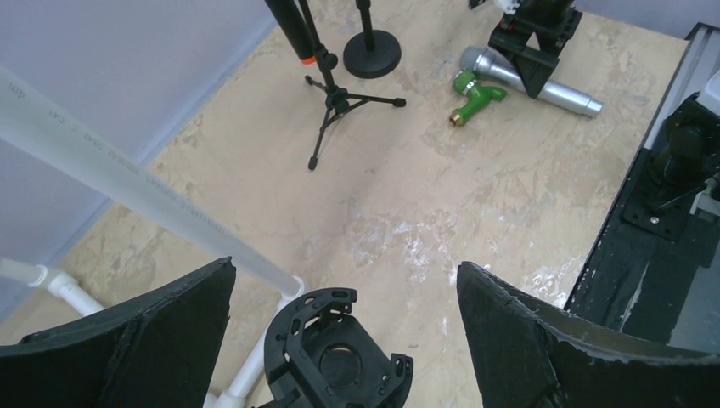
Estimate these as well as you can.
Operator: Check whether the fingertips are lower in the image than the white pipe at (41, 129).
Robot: yes
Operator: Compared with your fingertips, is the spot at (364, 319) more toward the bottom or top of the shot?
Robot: bottom
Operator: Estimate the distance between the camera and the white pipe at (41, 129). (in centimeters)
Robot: 16.2
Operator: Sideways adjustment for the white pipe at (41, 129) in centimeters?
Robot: left 13.8
